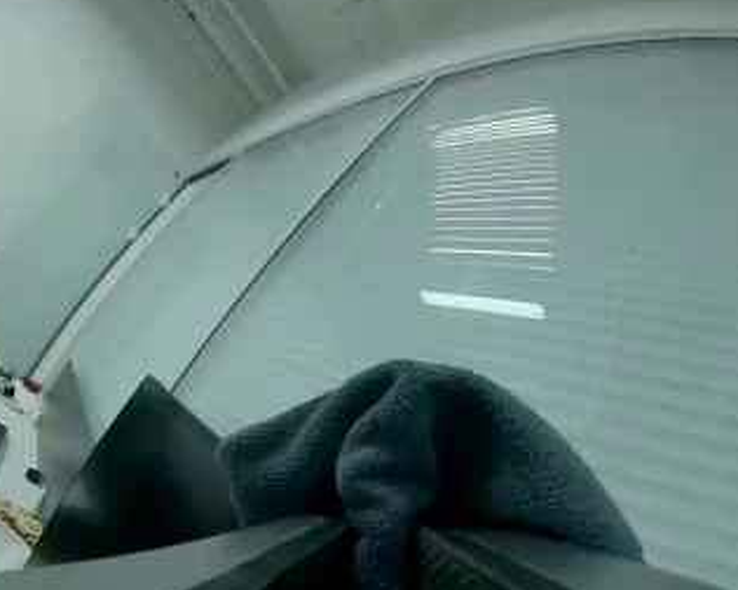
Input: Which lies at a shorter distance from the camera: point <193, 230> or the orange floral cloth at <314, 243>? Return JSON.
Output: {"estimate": null}
Input: Where in the image can you see the cloth? Return JSON.
Output: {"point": [415, 443]}
